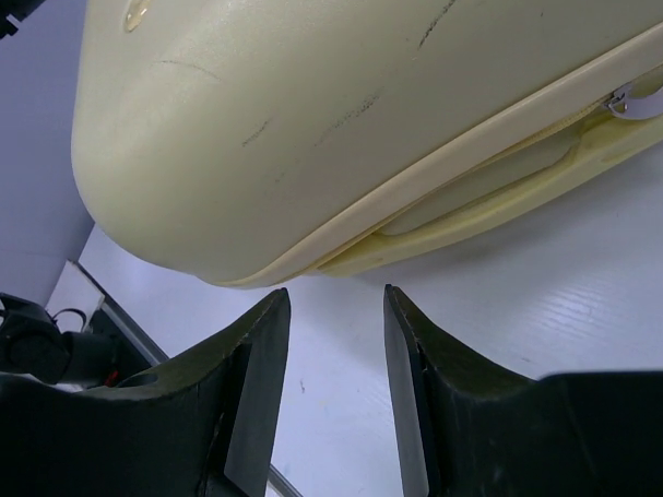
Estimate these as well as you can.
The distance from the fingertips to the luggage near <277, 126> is 6.9 cm.
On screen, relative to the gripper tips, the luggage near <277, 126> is higher.
